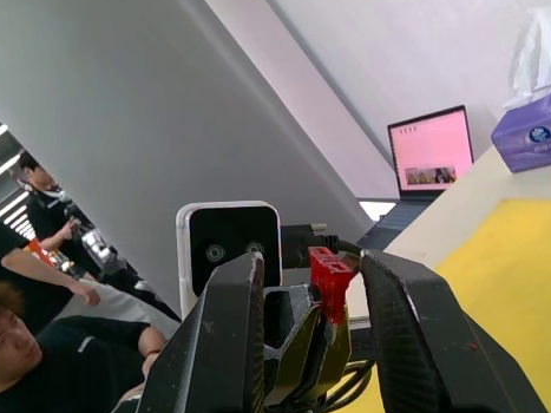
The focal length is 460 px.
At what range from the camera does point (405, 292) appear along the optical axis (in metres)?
0.077

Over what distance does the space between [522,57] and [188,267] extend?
1.925 feet

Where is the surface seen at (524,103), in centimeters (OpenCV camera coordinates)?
(31.4, -13.0, 59.2)

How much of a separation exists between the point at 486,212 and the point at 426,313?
1.837 ft

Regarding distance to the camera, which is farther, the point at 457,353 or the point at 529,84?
the point at 529,84

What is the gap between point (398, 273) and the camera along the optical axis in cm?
8.4

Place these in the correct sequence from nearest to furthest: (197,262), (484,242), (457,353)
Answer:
(457,353) < (197,262) < (484,242)

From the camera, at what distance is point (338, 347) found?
0.096 metres

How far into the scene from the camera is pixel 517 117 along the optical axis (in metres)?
0.590

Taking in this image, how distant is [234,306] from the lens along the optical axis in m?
0.072

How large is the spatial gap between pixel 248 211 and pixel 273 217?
1.1cm

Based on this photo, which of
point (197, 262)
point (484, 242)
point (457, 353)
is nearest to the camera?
point (457, 353)

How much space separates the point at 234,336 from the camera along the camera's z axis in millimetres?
67

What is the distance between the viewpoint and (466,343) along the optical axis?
2.62 inches

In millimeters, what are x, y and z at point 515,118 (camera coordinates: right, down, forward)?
(302, -110, 591)

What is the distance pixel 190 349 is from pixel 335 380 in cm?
4.9

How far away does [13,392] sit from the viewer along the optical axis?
0.977 metres

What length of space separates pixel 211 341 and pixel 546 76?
64.0 cm

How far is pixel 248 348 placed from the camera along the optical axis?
0.213 ft

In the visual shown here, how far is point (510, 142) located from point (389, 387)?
59.1cm

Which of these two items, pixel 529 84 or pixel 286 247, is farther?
pixel 529 84

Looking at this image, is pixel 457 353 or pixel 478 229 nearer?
pixel 457 353

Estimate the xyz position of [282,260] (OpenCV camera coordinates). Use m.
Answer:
(0.003, 0.024, 0.203)
